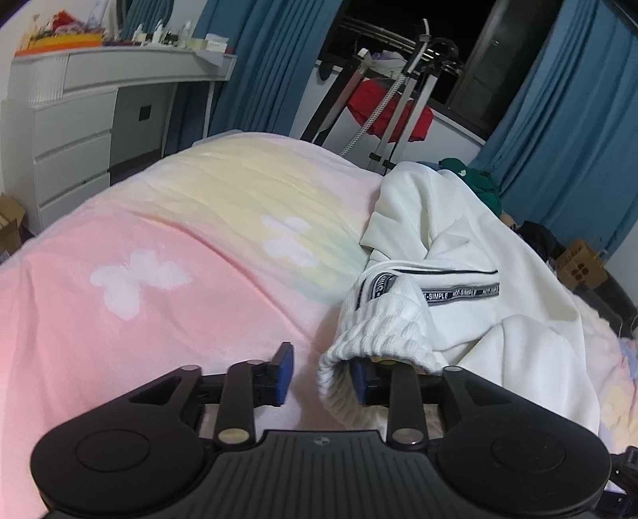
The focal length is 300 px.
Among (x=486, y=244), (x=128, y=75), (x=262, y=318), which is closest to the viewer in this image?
(x=262, y=318)

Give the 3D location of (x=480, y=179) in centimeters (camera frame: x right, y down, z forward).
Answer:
(81.9, -51.8, 134.7)

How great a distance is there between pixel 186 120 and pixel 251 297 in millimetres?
2071

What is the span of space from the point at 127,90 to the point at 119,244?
1729mm

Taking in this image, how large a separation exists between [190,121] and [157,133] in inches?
10.33

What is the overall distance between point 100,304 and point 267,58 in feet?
6.202

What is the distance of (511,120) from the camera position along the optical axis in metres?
1.314

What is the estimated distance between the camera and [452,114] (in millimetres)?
1519

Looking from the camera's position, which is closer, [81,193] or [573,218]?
[81,193]

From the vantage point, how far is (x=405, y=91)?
40.18 inches

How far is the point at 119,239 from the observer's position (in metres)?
0.222

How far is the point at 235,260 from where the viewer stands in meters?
0.260

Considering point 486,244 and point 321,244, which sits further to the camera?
point 486,244

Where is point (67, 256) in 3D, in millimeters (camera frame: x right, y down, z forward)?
(-215, -19, 181)

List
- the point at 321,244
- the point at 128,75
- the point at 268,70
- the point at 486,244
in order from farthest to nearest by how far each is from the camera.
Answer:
the point at 268,70
the point at 128,75
the point at 486,244
the point at 321,244

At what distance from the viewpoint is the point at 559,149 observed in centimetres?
132.3

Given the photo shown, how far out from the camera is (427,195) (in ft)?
1.338

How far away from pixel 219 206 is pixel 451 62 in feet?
3.342

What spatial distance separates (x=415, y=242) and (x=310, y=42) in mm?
1708

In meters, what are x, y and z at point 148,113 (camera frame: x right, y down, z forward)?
(-1.155, -1.084, 1.492)

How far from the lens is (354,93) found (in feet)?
3.821

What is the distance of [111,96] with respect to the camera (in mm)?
749

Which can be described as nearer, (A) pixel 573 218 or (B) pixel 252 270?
(B) pixel 252 270
